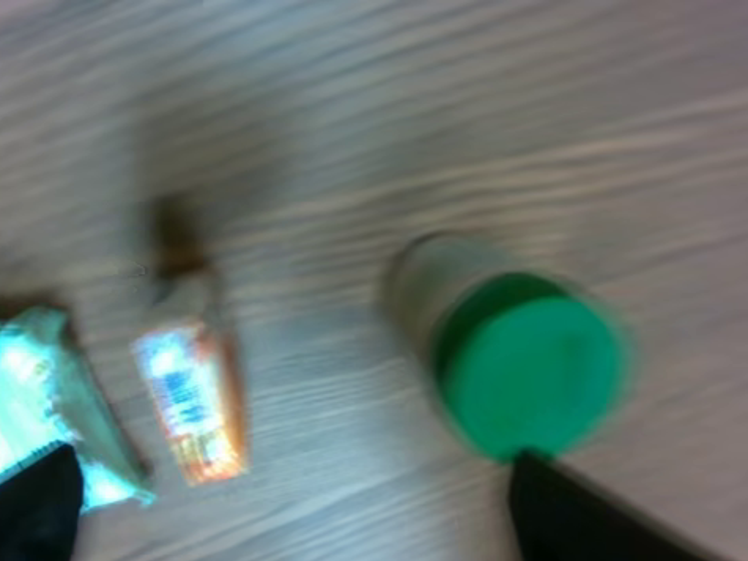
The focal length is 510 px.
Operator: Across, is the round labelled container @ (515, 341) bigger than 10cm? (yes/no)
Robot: No
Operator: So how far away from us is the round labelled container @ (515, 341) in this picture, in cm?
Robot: 16.6cm
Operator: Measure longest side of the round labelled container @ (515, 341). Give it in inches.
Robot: 4.2in
